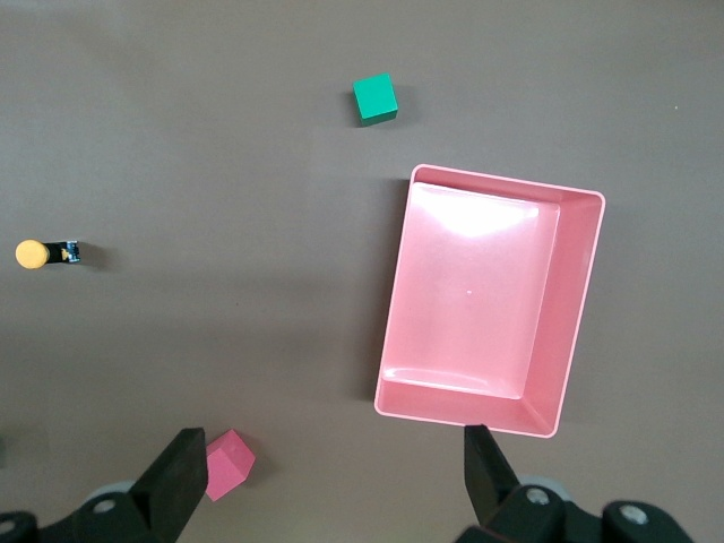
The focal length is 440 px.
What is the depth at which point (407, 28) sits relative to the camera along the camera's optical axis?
59.7cm

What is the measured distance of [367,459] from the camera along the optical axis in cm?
67.3

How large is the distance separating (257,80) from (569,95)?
43.6 centimetres

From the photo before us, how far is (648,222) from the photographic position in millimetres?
627

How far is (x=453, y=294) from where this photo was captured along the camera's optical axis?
642mm

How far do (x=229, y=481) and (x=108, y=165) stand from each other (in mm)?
479

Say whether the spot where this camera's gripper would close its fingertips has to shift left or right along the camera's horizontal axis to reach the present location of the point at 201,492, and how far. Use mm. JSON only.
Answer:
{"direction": "left", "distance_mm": 43}

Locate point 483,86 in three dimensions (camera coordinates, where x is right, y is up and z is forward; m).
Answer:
(0.165, 0.260, 0.606)

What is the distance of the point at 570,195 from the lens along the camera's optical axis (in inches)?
22.05

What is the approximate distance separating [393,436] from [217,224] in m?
0.41

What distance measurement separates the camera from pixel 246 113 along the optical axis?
0.61m

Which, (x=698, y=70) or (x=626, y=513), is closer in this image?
(x=626, y=513)

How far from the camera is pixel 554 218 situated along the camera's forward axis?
628 mm

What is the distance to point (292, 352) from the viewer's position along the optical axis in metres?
0.65

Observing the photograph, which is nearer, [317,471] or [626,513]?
[626,513]

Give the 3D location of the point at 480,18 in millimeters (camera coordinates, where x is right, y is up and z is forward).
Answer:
(158, 349, 594)

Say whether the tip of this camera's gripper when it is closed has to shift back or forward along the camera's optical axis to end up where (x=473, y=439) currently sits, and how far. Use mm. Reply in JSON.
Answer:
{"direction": "back", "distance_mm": 28}

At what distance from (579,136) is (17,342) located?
878mm

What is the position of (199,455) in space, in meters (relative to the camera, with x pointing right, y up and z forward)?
(-0.055, -0.061, 0.145)

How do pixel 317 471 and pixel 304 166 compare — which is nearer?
pixel 304 166

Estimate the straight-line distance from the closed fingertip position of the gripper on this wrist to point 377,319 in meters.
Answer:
0.48

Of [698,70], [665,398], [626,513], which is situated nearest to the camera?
[626,513]

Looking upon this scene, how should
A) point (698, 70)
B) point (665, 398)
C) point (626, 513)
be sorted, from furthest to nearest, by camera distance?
point (665, 398) → point (698, 70) → point (626, 513)

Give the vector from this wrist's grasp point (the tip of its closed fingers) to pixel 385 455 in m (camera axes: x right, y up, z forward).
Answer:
(0.042, -0.221, 0.508)

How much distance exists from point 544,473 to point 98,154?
32.19 inches

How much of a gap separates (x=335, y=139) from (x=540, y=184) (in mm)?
281

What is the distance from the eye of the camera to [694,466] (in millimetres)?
673
